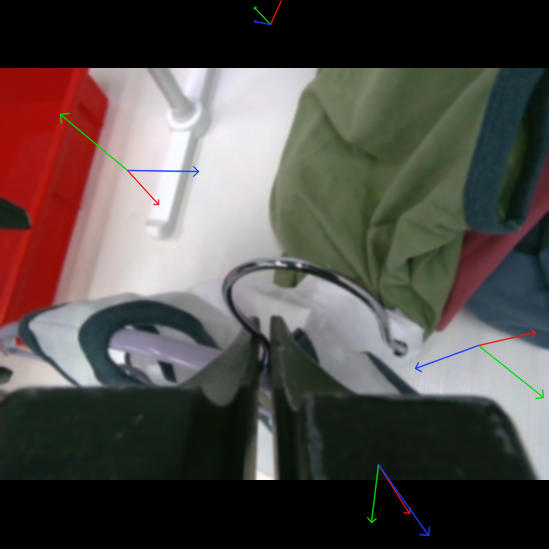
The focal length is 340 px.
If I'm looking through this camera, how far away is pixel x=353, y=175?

35.7 cm.

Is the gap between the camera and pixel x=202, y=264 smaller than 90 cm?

Yes.

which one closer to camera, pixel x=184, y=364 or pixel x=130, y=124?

Pixel x=184, y=364.

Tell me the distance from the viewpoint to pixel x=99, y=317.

16.3 cm.

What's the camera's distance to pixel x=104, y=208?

49.6 cm.

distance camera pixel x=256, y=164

45.9 cm.

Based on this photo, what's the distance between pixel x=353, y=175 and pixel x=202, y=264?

21.4 cm.

